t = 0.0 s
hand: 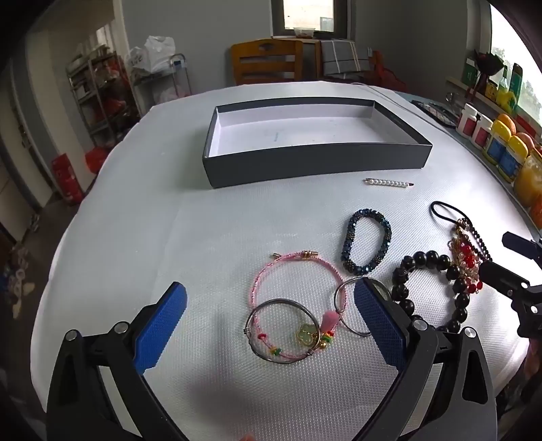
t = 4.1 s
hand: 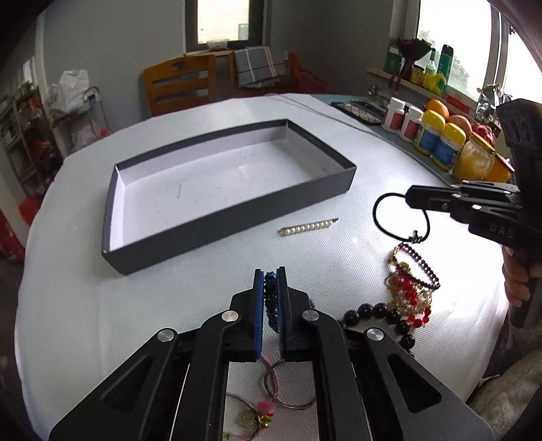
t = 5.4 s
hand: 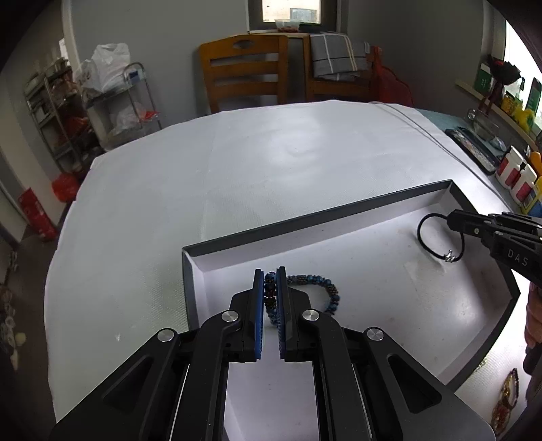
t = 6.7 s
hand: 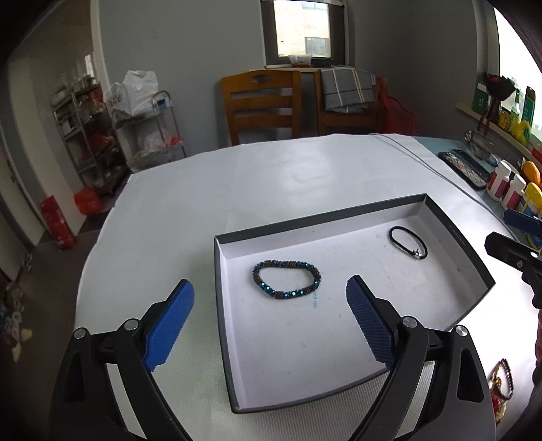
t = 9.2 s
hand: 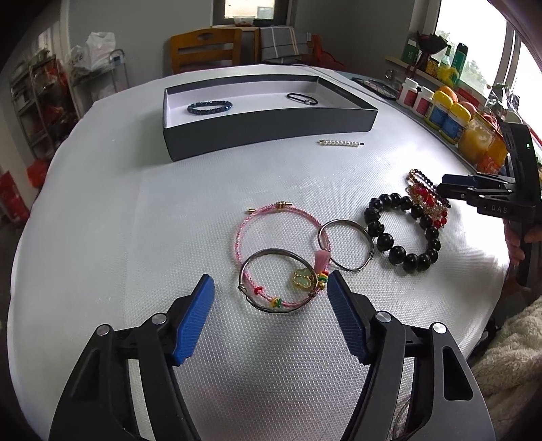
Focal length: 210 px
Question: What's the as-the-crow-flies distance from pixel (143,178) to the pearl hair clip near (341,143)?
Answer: Approximately 23.4 centimeters.

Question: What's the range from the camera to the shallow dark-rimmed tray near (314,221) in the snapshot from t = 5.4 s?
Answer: I'd say 15.5 centimeters.

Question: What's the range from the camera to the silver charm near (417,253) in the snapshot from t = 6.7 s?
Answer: I'd say 21.0 centimeters.

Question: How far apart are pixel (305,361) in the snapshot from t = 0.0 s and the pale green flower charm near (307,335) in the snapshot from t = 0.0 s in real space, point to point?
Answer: My estimate is 1.8 centimeters.

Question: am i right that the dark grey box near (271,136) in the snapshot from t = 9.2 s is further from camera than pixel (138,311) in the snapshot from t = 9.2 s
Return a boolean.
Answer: true

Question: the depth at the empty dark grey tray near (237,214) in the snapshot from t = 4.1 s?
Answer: About 19.1 centimeters from the camera.

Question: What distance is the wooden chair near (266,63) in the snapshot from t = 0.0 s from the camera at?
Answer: Around 94.1 centimeters.

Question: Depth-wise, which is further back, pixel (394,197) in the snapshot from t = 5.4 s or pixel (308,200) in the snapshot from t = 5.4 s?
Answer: It would be pixel (308,200) in the snapshot from t = 5.4 s.

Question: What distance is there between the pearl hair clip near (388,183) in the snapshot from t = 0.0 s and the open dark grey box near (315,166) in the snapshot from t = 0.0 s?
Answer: Straight line: 9.0 centimeters.

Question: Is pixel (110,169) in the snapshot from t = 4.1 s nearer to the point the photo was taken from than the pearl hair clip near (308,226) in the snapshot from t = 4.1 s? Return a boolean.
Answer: false

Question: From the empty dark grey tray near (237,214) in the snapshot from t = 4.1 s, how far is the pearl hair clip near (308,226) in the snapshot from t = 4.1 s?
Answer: Roughly 7.6 centimeters.

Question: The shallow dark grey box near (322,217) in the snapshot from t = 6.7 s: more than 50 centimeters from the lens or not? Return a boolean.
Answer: false

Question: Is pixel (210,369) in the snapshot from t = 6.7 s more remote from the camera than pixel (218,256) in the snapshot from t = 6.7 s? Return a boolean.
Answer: false

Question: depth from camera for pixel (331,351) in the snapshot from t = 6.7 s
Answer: 15.5 centimeters or so.

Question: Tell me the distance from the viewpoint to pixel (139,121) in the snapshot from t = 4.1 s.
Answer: About 96.5 centimeters.

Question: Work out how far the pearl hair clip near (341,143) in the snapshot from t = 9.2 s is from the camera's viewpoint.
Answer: Somewhere near 24.1 centimeters.

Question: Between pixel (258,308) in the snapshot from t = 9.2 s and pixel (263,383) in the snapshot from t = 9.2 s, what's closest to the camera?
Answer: Closer: pixel (263,383) in the snapshot from t = 9.2 s

